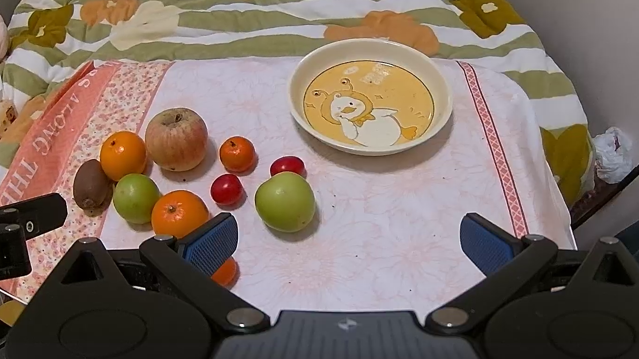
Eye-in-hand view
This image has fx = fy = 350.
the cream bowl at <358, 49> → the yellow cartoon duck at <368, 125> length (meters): 0.13
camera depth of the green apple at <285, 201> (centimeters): 30
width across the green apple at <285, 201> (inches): 2
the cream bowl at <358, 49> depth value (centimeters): 47
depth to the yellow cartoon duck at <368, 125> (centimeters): 40
